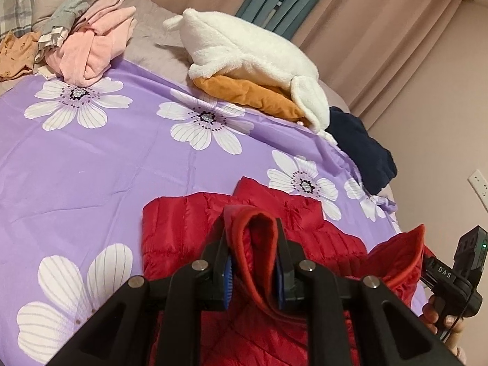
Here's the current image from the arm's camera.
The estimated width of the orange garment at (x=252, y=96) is 0.06 m.
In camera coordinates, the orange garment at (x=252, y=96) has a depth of 0.47 m.
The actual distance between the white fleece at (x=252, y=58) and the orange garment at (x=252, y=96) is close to 0.09 m.
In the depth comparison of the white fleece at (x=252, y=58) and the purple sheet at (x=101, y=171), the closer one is the purple sheet.
